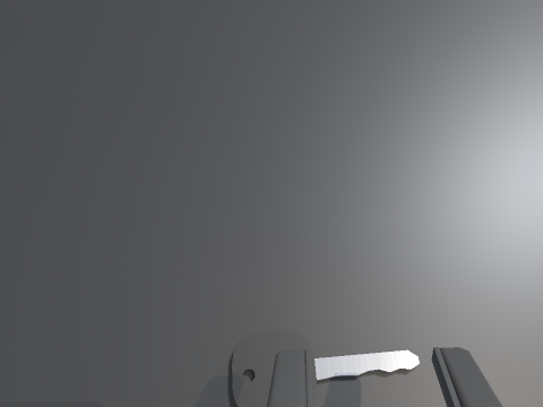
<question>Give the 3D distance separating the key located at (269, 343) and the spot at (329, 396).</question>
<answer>Just about 2.6 cm.</answer>
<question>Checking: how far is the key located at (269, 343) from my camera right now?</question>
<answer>It's about 16.4 cm away.</answer>
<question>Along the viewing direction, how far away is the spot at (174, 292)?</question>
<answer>It's roughly 17.7 cm from the lens.</answer>
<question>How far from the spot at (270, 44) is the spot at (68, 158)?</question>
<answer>10.1 cm or so.</answer>
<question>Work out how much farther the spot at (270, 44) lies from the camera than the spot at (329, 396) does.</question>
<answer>6.9 cm more distance.</answer>
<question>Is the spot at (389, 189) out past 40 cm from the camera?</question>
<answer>no</answer>
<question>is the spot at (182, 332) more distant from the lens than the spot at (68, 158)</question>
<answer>no</answer>
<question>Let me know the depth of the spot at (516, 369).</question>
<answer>It's about 15.8 cm away.</answer>
